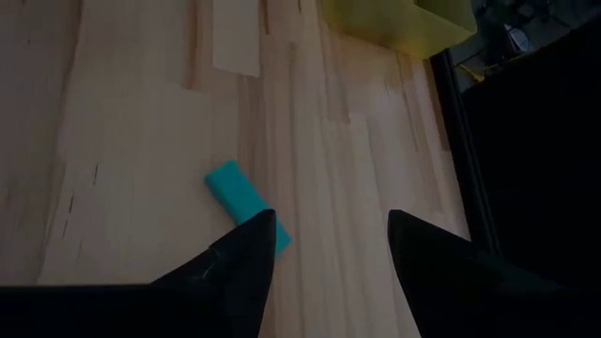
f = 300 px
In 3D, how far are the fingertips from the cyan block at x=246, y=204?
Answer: ~12.2 cm
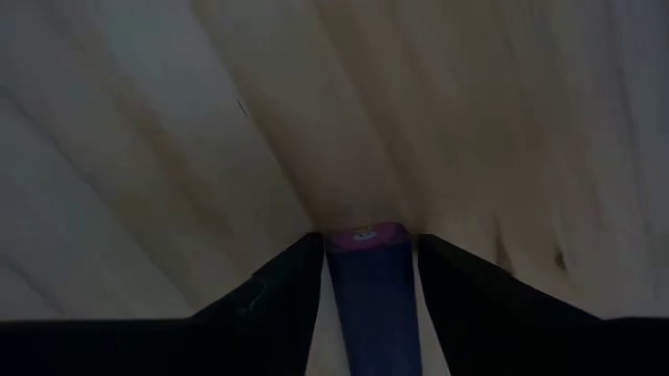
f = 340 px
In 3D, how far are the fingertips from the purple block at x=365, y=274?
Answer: ~1.2 cm
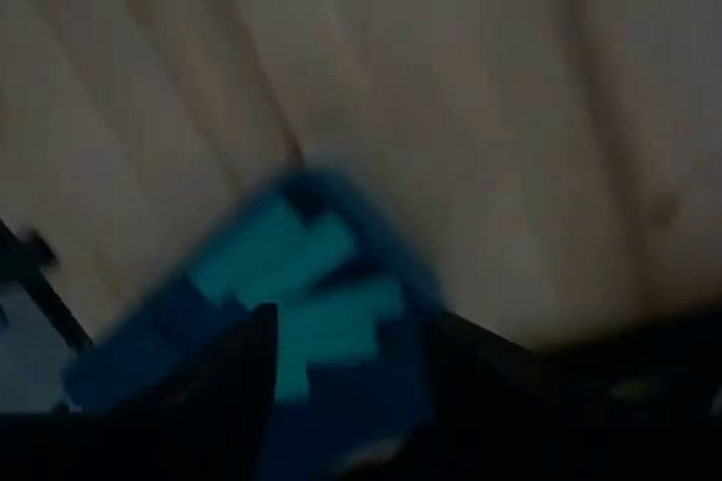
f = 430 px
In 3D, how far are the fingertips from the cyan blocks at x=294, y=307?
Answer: ~11.8 cm
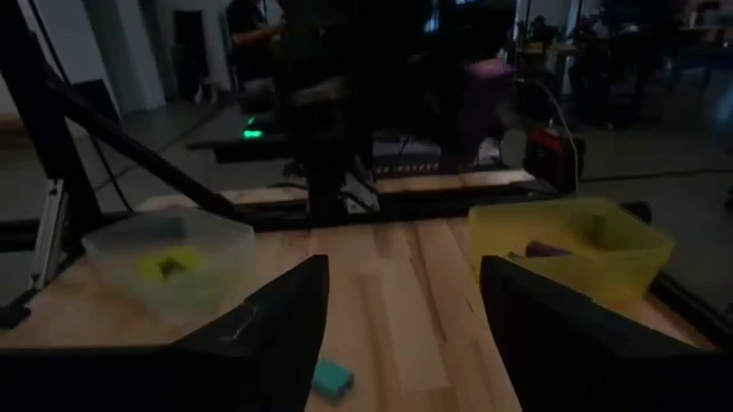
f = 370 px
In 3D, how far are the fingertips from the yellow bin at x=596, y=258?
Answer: ~34.0 cm
